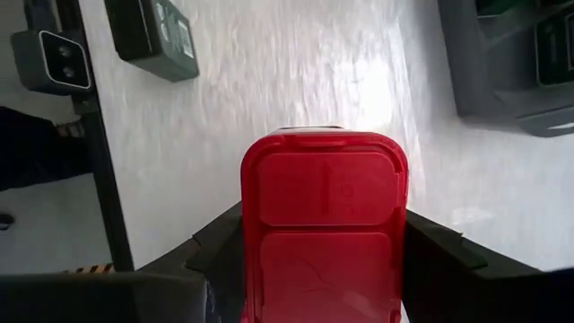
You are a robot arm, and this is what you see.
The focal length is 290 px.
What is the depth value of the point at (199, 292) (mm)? I'd estimate 57 millimeters.
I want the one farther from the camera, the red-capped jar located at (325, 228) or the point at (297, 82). The farther one is the point at (297, 82).
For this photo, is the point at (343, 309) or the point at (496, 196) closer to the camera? The point at (343, 309) is closer.
